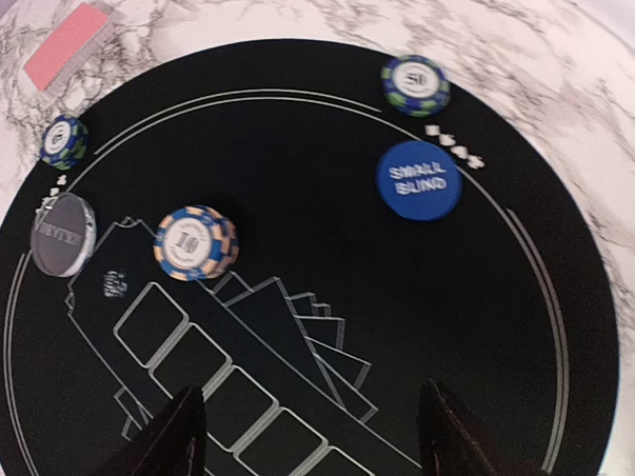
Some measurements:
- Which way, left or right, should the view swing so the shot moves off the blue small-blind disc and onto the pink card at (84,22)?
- Left.
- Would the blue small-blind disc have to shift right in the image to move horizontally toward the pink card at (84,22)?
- No.
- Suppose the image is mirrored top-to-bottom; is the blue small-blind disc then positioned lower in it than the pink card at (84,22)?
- No.
